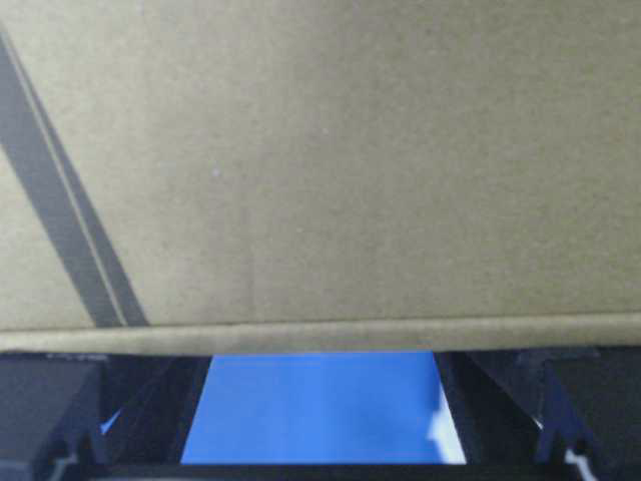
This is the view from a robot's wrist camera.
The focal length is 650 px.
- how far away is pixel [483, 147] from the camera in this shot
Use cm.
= 8.5
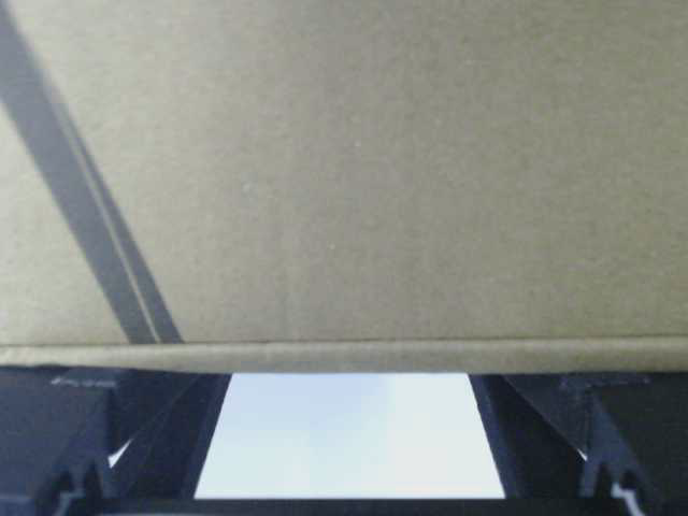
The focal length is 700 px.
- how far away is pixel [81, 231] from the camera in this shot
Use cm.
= 9.2
